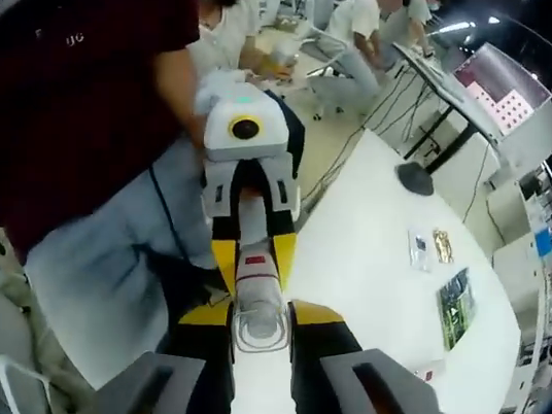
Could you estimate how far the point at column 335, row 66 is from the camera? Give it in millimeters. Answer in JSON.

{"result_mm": 1203}

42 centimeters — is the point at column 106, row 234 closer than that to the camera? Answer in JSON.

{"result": true}

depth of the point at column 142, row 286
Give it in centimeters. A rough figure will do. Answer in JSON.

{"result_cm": 23}

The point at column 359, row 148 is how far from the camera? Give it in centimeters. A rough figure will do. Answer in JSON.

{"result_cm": 36}

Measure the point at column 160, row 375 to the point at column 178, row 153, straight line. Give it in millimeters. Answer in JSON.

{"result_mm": 278}

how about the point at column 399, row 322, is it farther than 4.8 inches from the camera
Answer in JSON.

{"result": true}

